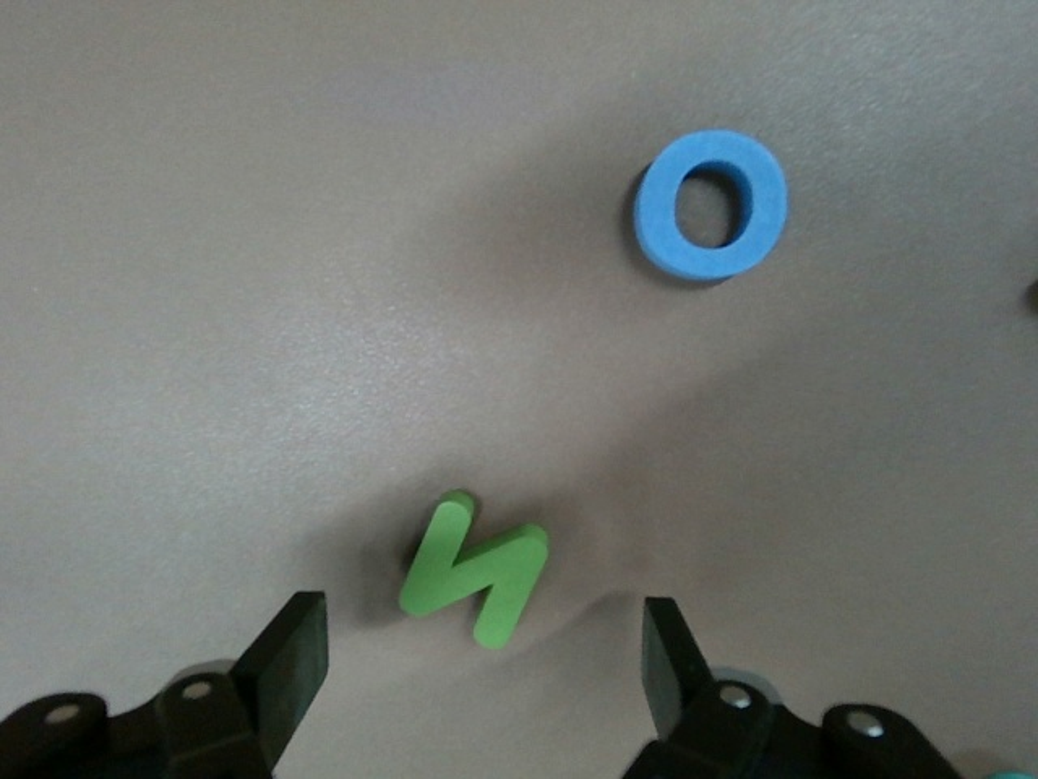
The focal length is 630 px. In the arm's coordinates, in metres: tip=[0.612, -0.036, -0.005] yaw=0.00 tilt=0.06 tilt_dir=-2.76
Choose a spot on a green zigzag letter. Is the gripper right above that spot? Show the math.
Green zigzag letter: pixel (474, 568)
Going straight down, the gripper lands at: (484, 634)
Offset right in the picture: about 0.000 m
Offset up in the picture: about 0.022 m
Picture right, in the arm's axes = (cos(yaw), sin(yaw)) = (cos(0.00), sin(0.00)) = (1.000, 0.000)
Picture up, in the arm's axes = (-sin(yaw), cos(yaw)) = (0.000, 1.000)
Move = offset right * picture right + offset up * picture up = 0.000 * (1.000, 0.000) + 0.022 * (0.000, 1.000) = (0.000, 0.022) m
Goal = tip + move = (0.612, -0.036) + (0.000, 0.022) = (0.612, -0.014) m
Length of the move = sqrt(0.000^2 + 0.022^2) = 0.022 m
Lined up (within 0.02 m)? 0.022 >= 0.02, so no
